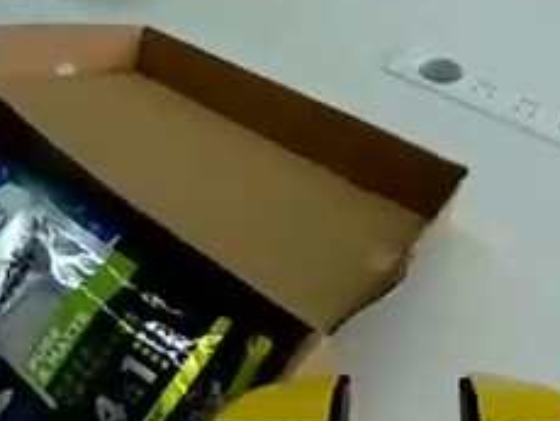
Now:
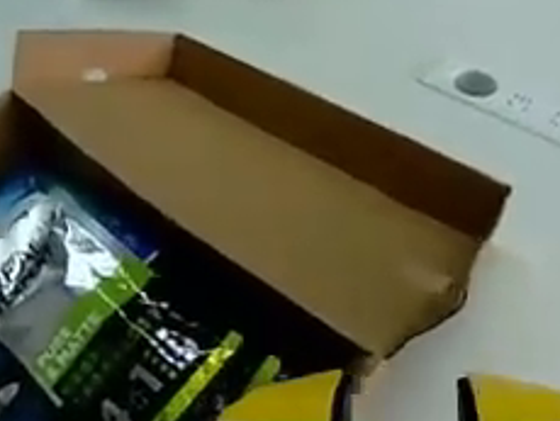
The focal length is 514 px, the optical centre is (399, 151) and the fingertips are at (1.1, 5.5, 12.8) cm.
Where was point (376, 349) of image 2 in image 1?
[318, 325]
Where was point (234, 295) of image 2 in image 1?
[193, 278]
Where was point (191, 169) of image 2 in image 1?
[153, 157]
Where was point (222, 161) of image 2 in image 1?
[186, 150]
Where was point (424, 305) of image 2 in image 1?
[374, 283]
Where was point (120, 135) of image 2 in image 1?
[89, 127]
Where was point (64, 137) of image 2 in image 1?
[34, 130]
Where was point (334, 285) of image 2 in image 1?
[295, 270]
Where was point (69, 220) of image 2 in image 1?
[50, 224]
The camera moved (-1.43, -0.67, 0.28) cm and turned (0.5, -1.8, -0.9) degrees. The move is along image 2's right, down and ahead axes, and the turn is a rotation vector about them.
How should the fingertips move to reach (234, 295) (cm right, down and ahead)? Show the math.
Same point in image 1: (193, 278)
Lens distortion: too large to triangulate
Depth by eye ≈ 20.5 cm
Right of the camera ≈ -7.0 cm
Down from the camera ≈ 6.2 cm
From the fingertips = (right, down, depth) - fingertips = (-7.0, 6.2, 20.5) - (1.1, 5.5, 12.8) = (-8.1, 0.7, 7.7) cm
Between the fingers? no
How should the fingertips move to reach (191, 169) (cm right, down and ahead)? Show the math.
Same point in image 1: (153, 157)
Lens distortion: too large to triangulate
Depth by eye ≈ 26.7 cm
Right of the camera ≈ -11.5 cm
Down from the camera ≈ 1.0 cm
From the fingertips = (right, down, depth) - fingertips = (-11.5, 1.0, 26.7) - (1.1, 5.5, 12.8) = (-12.6, -4.5, 13.9) cm
Between the fingers? no
